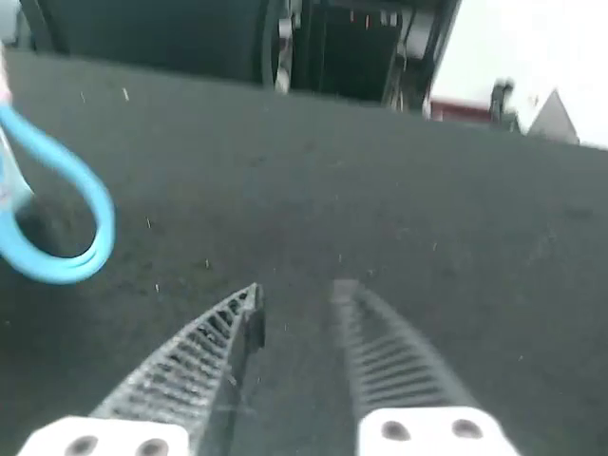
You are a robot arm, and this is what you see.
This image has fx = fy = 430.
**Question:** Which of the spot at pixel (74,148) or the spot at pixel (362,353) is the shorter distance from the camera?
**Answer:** the spot at pixel (362,353)

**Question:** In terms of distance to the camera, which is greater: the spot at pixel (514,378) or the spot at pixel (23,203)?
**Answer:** the spot at pixel (23,203)

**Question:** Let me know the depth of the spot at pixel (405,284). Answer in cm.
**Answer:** 27.4 cm

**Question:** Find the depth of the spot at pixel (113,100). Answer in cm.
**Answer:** 38.8 cm

